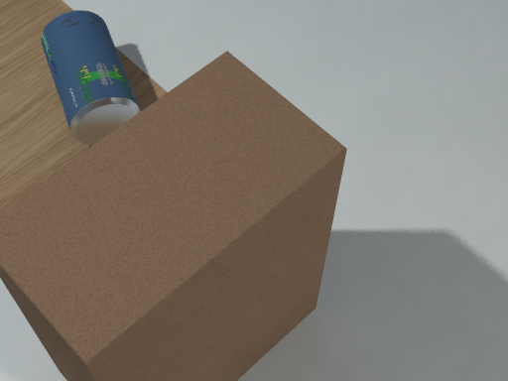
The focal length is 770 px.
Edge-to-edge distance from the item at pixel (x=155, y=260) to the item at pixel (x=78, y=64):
134 millimetres
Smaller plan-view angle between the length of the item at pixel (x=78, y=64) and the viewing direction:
22°
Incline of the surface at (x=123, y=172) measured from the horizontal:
0°
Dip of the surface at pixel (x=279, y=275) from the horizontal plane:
90°
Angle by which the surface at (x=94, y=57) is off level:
16°
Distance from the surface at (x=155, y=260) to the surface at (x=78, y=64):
347 millimetres
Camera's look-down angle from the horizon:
58°
